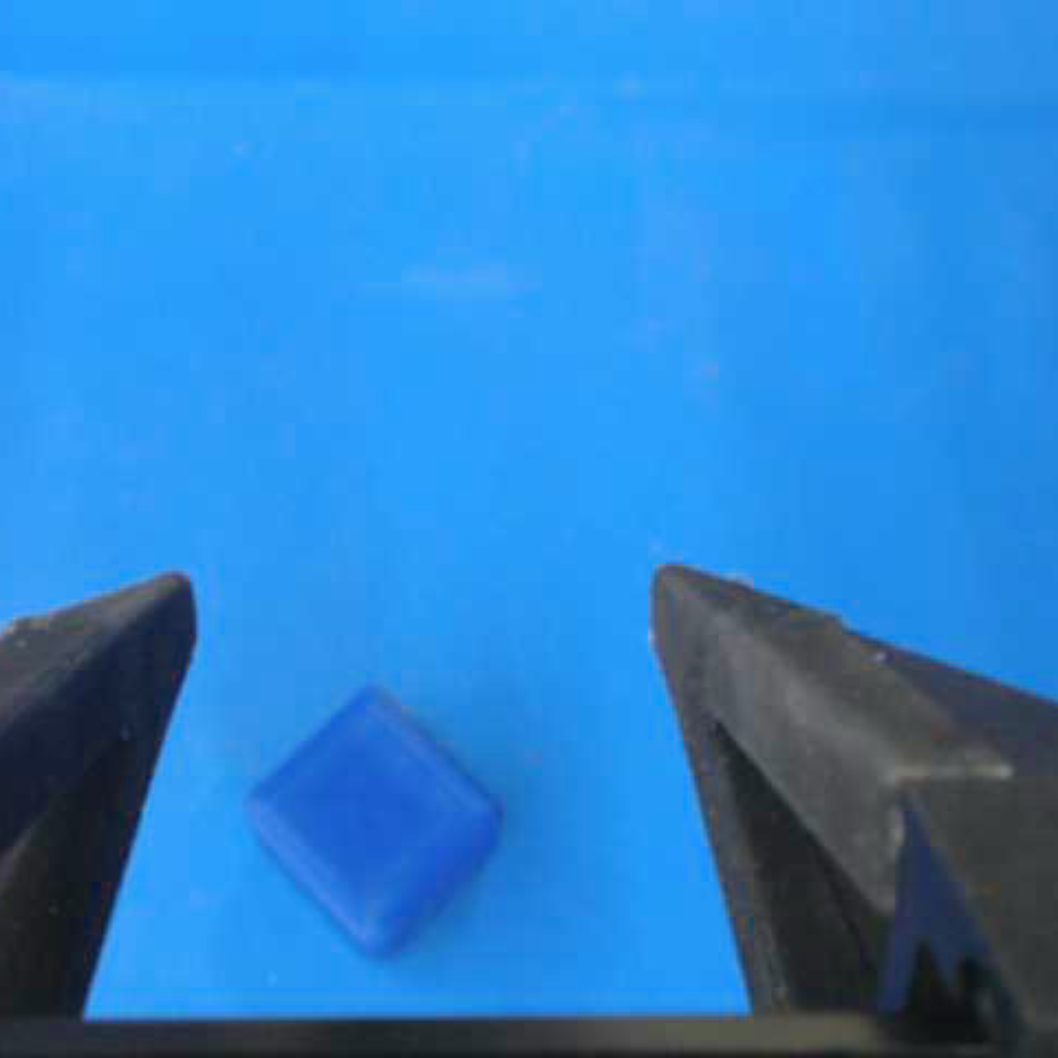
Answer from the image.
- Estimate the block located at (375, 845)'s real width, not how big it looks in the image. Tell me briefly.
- The block located at (375, 845) is approximately 40 millimeters in width.
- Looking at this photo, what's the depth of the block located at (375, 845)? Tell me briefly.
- From where the picture was taken, the block located at (375, 845) is about 277 millimeters away.
